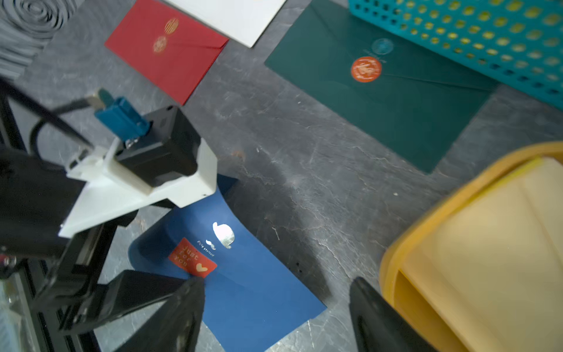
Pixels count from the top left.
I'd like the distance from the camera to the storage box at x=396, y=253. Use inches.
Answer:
5 inches from the camera.
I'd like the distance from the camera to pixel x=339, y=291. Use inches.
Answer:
7 inches from the camera.
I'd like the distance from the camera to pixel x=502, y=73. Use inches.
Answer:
7 inches from the camera.
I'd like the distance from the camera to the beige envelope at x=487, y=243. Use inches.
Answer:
6 inches from the camera.
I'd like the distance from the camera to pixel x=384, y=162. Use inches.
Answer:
8 inches from the camera.
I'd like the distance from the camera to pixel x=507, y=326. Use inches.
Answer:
6 inches from the camera.
